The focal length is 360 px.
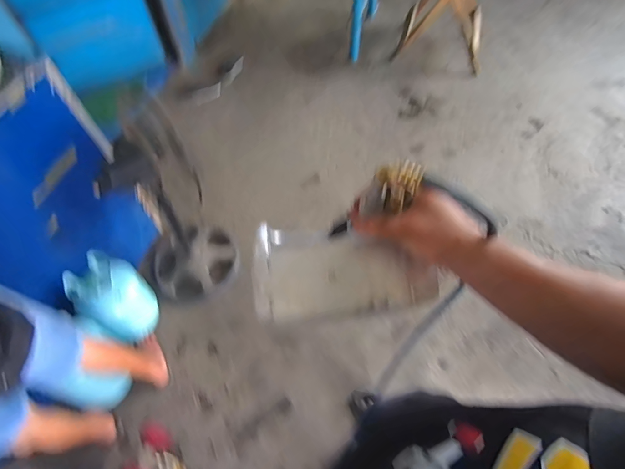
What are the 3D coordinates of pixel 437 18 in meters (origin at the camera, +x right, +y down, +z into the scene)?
(0.766, -1.331, 2.254)

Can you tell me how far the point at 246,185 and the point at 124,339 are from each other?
0.904m

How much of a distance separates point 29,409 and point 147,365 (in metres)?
0.383

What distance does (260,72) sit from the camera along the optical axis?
2506 mm

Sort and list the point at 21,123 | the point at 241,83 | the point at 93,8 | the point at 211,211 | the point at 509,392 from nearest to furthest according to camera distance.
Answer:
1. the point at 21,123
2. the point at 509,392
3. the point at 211,211
4. the point at 93,8
5. the point at 241,83

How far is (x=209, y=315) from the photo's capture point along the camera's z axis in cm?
158.7

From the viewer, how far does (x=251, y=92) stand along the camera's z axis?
2.517 meters

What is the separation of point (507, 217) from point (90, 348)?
199.2 centimetres

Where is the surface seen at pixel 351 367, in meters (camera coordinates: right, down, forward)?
(0.159, 0.551, 1.494)

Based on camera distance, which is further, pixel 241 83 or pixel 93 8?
pixel 241 83

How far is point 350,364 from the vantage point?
1.500 m

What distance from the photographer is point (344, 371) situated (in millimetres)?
1492

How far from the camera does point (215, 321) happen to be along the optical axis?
1.571m

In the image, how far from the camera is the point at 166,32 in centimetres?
229.3

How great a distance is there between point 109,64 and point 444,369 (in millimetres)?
2545

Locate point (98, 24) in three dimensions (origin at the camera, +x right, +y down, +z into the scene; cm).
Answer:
(-125.2, -122.4, 204.2)

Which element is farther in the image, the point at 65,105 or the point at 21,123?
the point at 65,105

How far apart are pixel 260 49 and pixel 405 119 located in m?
1.117

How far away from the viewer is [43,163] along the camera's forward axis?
109.6 cm

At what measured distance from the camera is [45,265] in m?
1.171

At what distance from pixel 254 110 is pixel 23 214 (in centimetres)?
174.9

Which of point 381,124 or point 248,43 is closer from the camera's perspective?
point 381,124

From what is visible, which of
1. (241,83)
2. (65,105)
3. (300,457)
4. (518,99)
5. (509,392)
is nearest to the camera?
(65,105)
